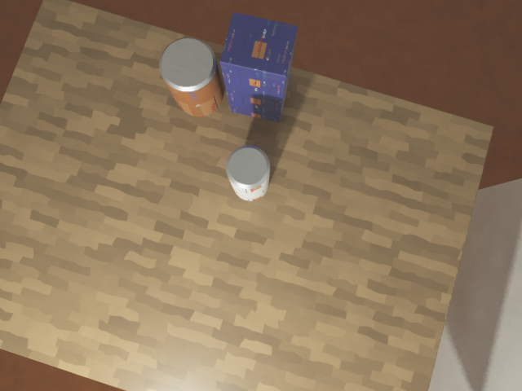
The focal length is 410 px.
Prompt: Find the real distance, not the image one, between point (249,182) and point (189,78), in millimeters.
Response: approx. 160 mm

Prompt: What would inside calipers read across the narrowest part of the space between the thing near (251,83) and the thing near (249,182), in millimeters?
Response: approx. 76 mm

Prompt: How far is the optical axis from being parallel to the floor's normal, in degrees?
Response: approx. 7°

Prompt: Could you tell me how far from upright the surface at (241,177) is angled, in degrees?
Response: approx. 90°

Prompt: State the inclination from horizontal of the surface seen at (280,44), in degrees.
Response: approx. 0°

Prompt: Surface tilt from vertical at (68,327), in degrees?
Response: approx. 90°

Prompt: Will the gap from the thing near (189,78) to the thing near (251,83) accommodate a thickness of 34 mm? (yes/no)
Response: no

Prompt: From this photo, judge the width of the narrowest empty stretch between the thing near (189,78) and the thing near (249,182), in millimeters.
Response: approx. 97 mm

